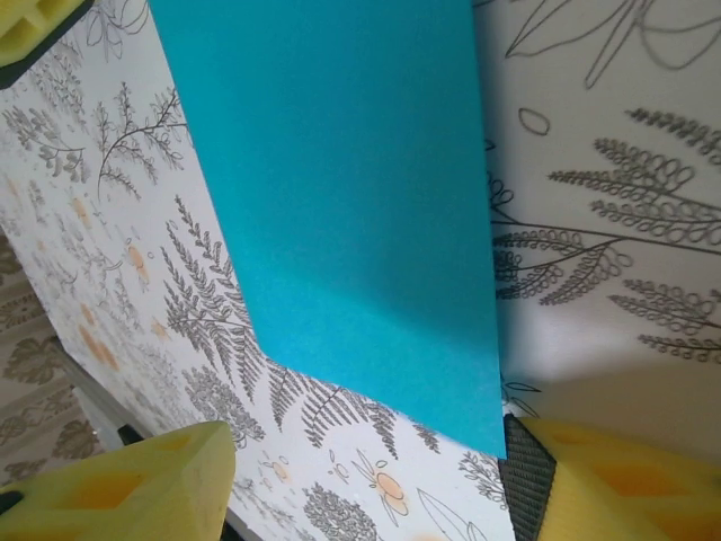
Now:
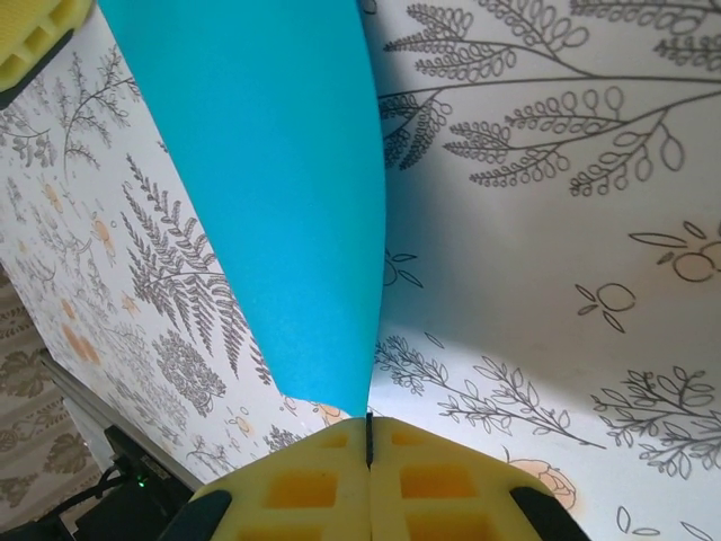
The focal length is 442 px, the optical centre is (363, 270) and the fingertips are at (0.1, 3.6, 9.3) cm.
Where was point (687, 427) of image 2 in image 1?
out of view
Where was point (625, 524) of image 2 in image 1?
out of view
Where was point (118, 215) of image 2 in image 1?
[158, 249]
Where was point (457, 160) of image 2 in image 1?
[626, 316]
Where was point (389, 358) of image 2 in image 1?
[478, 471]
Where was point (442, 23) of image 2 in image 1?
[644, 168]
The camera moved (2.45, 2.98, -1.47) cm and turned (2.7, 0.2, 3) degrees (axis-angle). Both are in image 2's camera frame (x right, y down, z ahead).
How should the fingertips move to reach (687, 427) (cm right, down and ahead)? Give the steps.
Same point in image 1: out of view, so can't triangulate
Estimated depth ~ 7.9 cm
Right of the camera = (x - centre x) * depth / focal length = (687 - 363) * 7.9 / 442 = 5.8 cm
Down from the camera = (y - centre y) * depth / focal length = (427 - 270) * 7.9 / 442 = 2.8 cm
From the fingertips = (right, down, depth) - fingertips = (5.8, 2.8, 7.9) - (0.1, 3.6, 9.3) = (5.7, -0.8, -1.4) cm
Would the fingertips close on that exact spot? no
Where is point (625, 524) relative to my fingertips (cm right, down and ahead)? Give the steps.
Same point in image 1: out of view, so can't triangulate
Estimated depth ~ 9.7 cm
Right of the camera = (x - centre x) * depth / focal length = (625 - 363) * 9.7 / 442 = 5.7 cm
Down from the camera = (y - centre y) * depth / focal length = (524 - 270) * 9.7 / 442 = 5.6 cm
From the fingertips = (right, down, depth) - fingertips = (5.7, 5.6, 9.7) - (0.1, 3.6, 9.3) = (5.6, 2.0, 0.4) cm
Would the fingertips close on that exact spot? no
